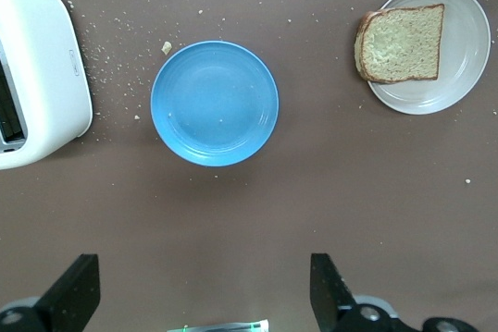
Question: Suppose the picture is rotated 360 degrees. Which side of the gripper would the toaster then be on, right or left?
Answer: left

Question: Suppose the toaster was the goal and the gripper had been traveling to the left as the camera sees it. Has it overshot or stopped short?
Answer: stopped short

